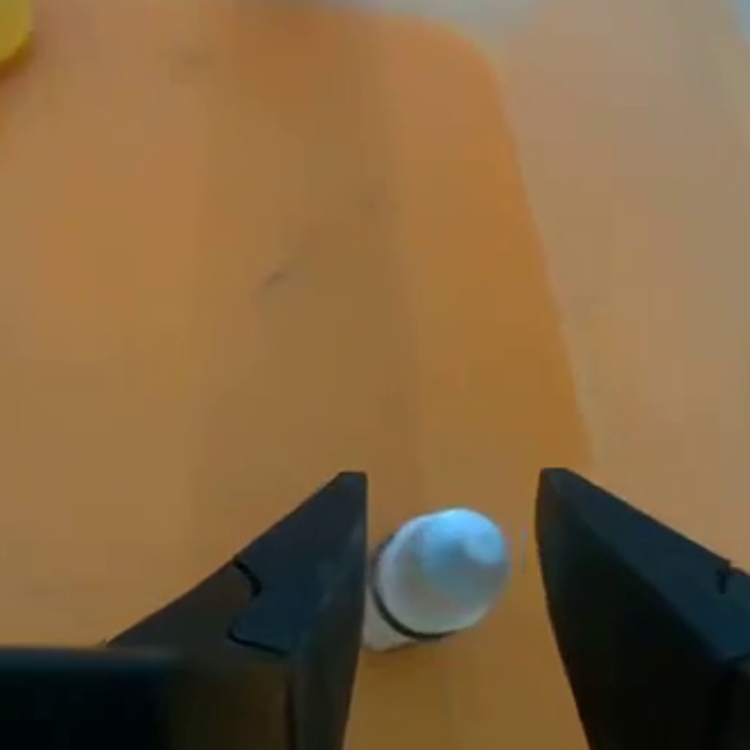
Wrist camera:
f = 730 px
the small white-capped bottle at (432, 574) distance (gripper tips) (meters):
0.011
